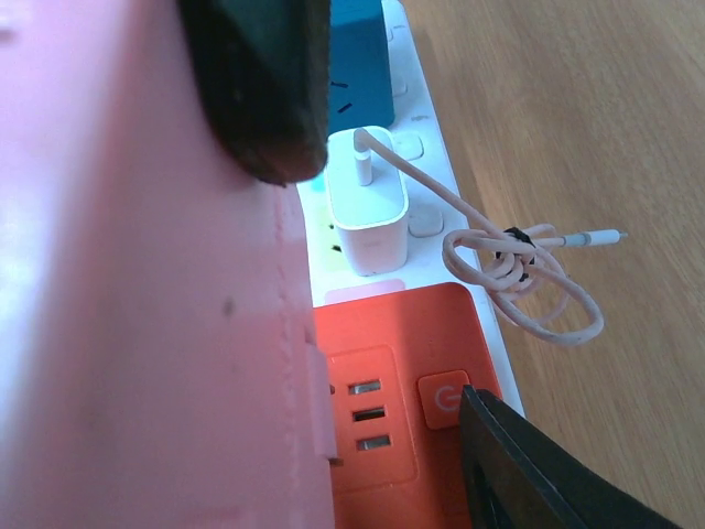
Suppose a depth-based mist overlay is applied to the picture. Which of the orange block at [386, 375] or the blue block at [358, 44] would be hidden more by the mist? the blue block
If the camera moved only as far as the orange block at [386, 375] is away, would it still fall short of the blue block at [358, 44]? yes
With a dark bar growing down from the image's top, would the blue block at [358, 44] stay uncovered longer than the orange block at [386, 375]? no
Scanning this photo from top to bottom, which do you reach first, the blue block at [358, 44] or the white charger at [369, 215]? the blue block
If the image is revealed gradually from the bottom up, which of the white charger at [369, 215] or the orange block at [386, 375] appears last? the white charger
